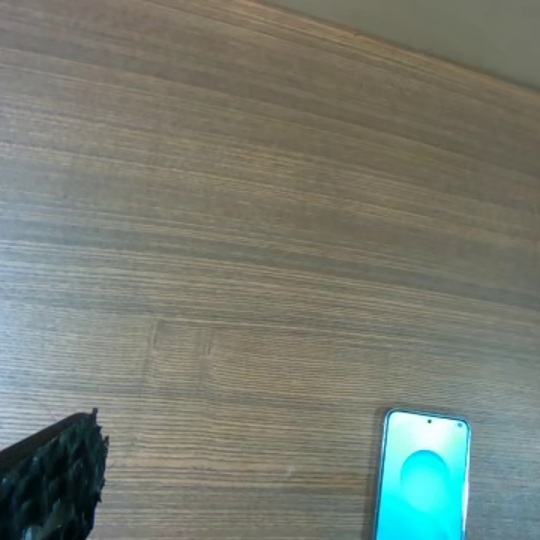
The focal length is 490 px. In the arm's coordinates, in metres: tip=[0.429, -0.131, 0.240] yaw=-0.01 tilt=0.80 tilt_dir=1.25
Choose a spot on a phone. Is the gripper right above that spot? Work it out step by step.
Phone: pixel (423, 456)
Spot straight below the gripper: (222, 423)
Offset right in the image ≈ 0.147 m
Offset up in the image ≈ -0.023 m
Image right, in the arm's axes = (cos(yaw), sin(yaw)) = (cos(-0.01), sin(-0.01)) = (1.000, -0.010)
Image up, in the arm's axes = (-sin(yaw), cos(yaw)) = (0.010, 1.000)
Move = offset right × image right + offset up × image up = 0.147 × (1.000, -0.010) + (-0.023) × (0.010, 1.000) = (0.147, -0.024) m
Goal = tip + move = (0.429, -0.131) + (0.147, -0.024) = (0.576, -0.155) m
Length of the move = √(0.147² + (-0.024)²) = 0.149 m
Lined up (within 0.02 m)? 0.149 ≥ 0.02, so no
